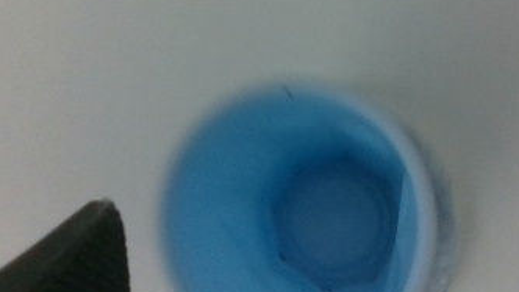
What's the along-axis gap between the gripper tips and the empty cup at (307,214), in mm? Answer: 117
